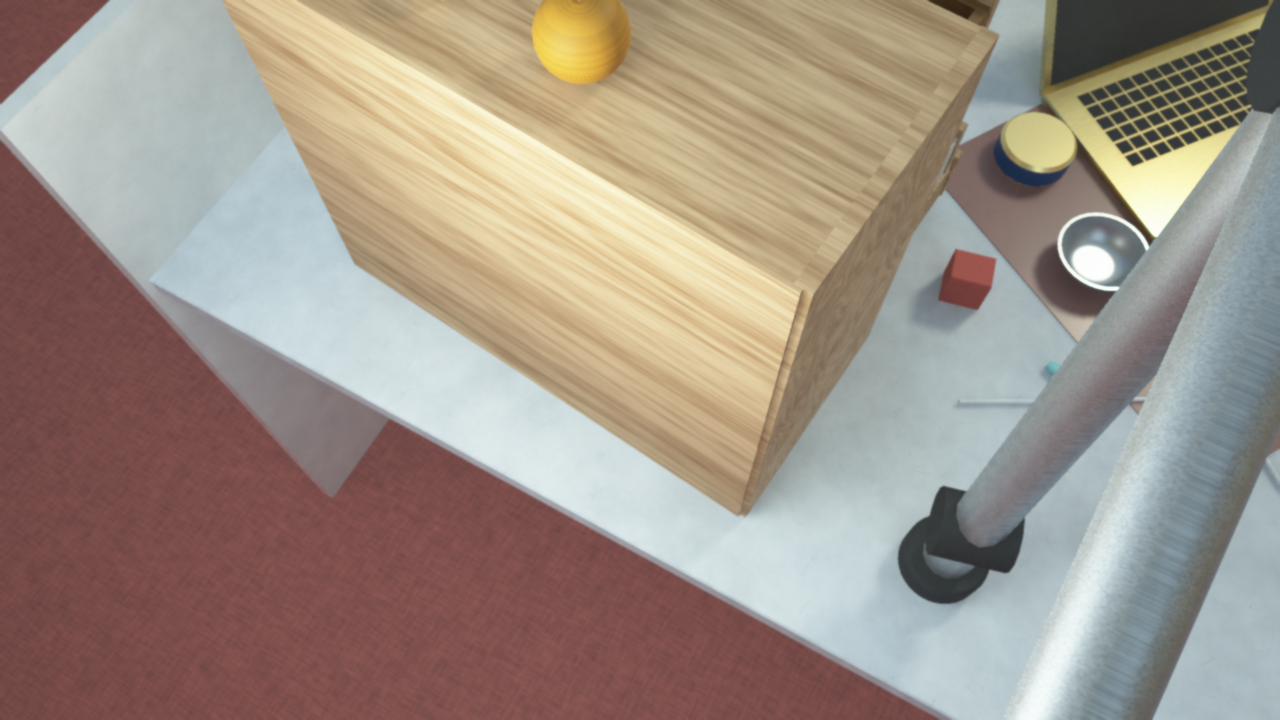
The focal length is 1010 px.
Is distance camera to the laptop seen at (1149, 91) smaller than 150 centimeters?
Answer: yes
how far is it the laptop seen at (1149, 91) to pixel (1186, 13)
I need it in centimeters.
Answer: about 11 centimeters
Is it the can seen at (1035, 149) or pixel (1238, 381) that's farther from the camera?
Answer: the can seen at (1035, 149)
Which is the more faraway one, the bowl seen at (1100, 250) or pixel (478, 180)?
Answer: the bowl seen at (1100, 250)
Compute the depth of the block seen at (967, 279) in camera coordinates. I need it in centimeters.
Answer: about 104 centimeters
Say which is nearer to the lens: pixel (609, 510) or pixel (991, 565).
Answer: pixel (991, 565)
Are the camera and pixel (653, 450) separated by more than 230 centimeters?
Answer: no
